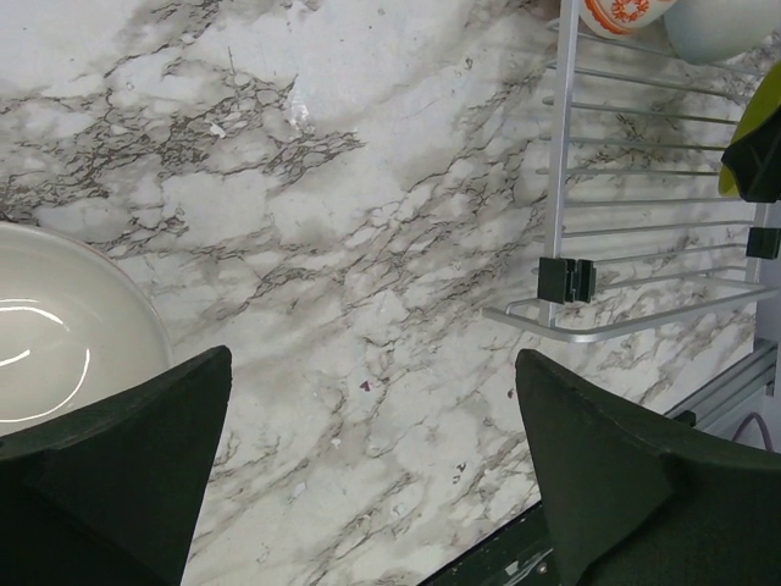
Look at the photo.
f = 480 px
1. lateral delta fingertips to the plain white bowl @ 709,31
24.5 cm right, roughly.
